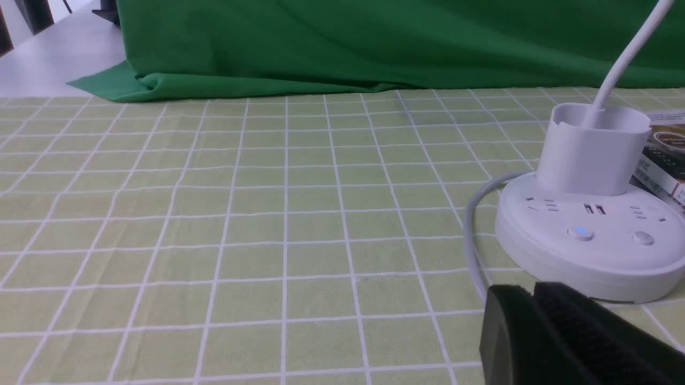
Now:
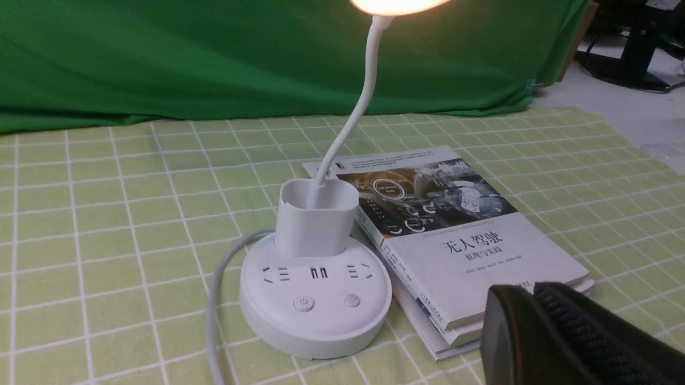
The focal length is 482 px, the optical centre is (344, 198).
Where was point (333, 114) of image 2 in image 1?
[585, 86]
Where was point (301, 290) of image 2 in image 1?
[574, 221]
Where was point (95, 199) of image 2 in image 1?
[350, 142]
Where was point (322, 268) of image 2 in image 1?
[598, 206]
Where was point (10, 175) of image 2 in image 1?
[282, 122]
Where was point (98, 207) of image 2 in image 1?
[353, 148]
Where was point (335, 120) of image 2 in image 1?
[588, 90]
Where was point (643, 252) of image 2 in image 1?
out of view
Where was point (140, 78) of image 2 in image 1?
[392, 45]
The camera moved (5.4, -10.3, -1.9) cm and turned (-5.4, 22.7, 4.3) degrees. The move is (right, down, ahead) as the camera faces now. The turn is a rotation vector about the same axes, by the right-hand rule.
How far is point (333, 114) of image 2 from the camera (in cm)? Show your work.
Same point in image 1: (585, 86)
Lens distortion: small
Without the rotation = (585, 86) rotated by (5.4, -22.7, -4.3) degrees = (370, 41)
Disparity in y = 41 - 114 = -73 px
Pixels from centre = 41 - 198 = -157 px
Depth = (focal length · move down - pixels from centre · move ahead) / disparity = (482 · (-10.3) - (-157) · (-1.9)) / (-73) = (-4964.6 - 298.3) / (-73) = -5262.9 / (-73) = 72.1 cm
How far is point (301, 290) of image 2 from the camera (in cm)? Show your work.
Same point in image 1: (574, 221)
Lens distortion: small
Without the rotation = (574, 221) rotated by (5.4, -22.7, -4.3) degrees = (367, 166)
Disparity in y = 166 - 290 = -124 px
Pixels from centre = 166 - 198 = -32 px
Depth = (focal length · move down - pixels from centre · move ahead) / disparity = (482 · (-10.3) - (-32) · (-1.9)) / (-124) = (-4964.6 - 60.8) / (-124) = -5025.4 / (-124) = 40.5 cm
